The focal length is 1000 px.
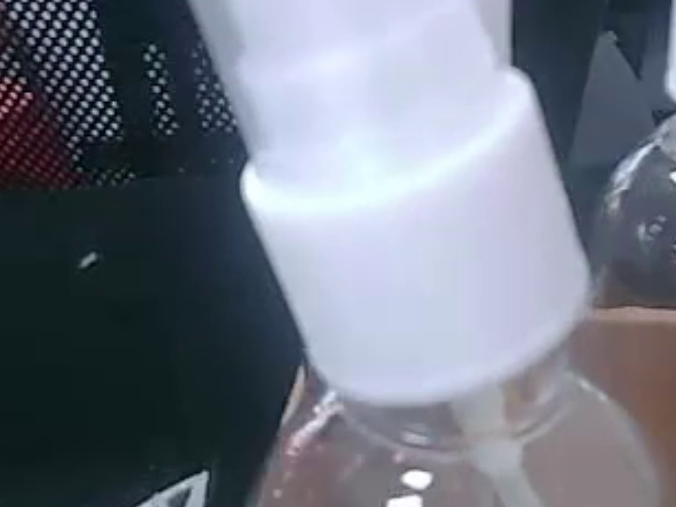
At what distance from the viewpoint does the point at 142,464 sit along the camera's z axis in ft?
0.83

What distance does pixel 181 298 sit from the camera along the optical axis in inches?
12.09

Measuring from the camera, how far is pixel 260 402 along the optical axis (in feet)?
0.89

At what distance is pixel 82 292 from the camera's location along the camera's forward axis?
1.034ft
